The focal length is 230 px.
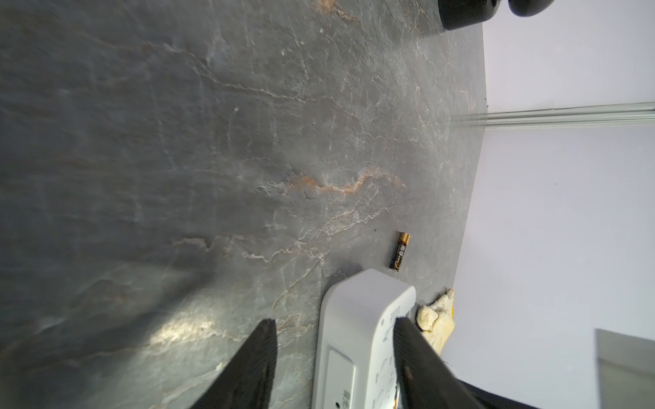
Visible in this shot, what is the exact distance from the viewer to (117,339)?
81 millimetres

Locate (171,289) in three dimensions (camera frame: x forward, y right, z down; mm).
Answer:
(92, -63, 33)

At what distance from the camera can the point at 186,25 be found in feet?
0.275

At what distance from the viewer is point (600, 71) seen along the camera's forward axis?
1.716 feet

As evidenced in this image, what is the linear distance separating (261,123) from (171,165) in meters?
0.044

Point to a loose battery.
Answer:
(400, 251)

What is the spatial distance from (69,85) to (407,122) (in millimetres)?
242

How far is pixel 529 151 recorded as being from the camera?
0.670 metres

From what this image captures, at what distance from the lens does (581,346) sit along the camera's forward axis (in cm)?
52.7

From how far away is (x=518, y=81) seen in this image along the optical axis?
59.7 centimetres

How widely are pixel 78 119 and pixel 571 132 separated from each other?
3.134ft

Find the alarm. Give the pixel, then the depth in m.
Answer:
[365, 319], 0.145 m

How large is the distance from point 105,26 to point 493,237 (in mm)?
794

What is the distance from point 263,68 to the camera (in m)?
0.110

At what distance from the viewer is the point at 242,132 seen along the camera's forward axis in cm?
10.6

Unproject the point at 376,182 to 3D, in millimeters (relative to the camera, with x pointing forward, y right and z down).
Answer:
(210, 43, -17)

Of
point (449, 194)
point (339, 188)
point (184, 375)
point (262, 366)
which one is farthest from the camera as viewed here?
point (449, 194)

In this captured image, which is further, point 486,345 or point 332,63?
point 486,345

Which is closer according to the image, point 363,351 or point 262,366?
point 262,366
